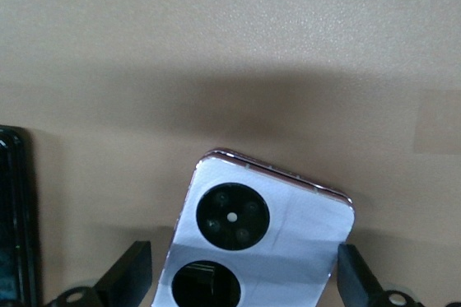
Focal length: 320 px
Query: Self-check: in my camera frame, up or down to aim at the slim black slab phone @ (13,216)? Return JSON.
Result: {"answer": "up"}
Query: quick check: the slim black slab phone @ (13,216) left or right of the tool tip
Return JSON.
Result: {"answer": "left"}
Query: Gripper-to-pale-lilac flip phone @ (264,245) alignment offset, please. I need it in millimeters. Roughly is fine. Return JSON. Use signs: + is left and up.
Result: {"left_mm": -10, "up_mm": 13}
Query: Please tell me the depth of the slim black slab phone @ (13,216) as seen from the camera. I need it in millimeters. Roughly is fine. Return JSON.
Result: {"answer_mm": 151}
